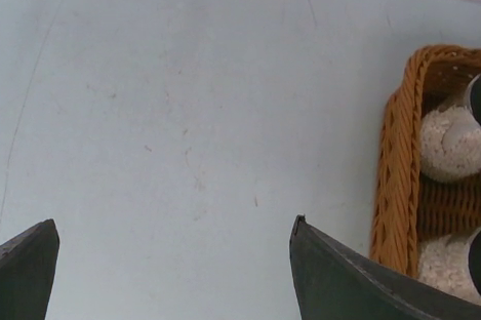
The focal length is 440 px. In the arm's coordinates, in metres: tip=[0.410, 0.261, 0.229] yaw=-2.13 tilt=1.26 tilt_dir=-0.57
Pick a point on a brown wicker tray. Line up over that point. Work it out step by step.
Brown wicker tray: pixel (473, 198)
Going straight down, the gripper lands at: (169, 302)
Gap right in the picture ~ 0.264 m
Gap up in the picture ~ 0.086 m
Picture right, in the arm's axes = (cos(yaw), sin(yaw)) = (cos(-2.13), sin(-2.13)) = (-0.531, -0.848)
Picture up, in the arm's axes = (-sin(yaw), cos(yaw)) = (0.848, -0.531)
Move = gap right * picture right + gap up * picture up = 0.264 * (-0.531, -0.848) + 0.086 * (0.848, -0.531) = (-0.067, -0.270) m
Target = tip + move = (0.410, 0.261) + (-0.067, -0.270) = (0.343, -0.009) m
Distance to move = sqrt((-0.067)**2 + (-0.270)**2) = 0.278 m
Lined up to begin with (within 0.02 m)? 0.278 >= 0.02, so no
